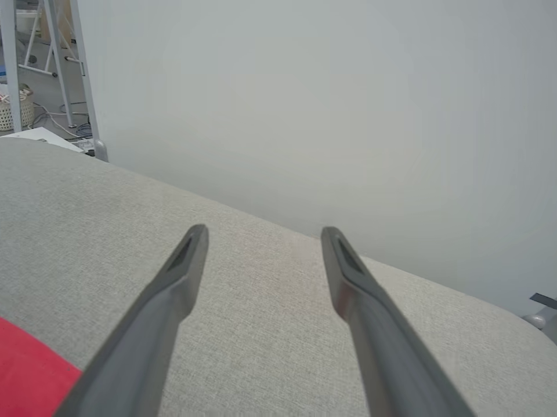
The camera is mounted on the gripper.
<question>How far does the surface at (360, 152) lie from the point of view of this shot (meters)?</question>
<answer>Looks like 0.563 meters.</answer>
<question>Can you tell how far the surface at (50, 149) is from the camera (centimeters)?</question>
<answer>The surface at (50, 149) sits about 53.1 centimeters away.</answer>
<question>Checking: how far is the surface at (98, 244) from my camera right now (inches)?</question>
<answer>That's 13.4 inches.</answer>
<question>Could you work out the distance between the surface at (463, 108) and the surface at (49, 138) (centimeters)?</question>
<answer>That's roughly 119.0 centimeters.</answer>
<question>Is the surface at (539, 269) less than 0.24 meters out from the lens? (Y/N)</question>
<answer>N</answer>
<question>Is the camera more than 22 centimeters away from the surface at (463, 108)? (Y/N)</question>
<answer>Y</answer>
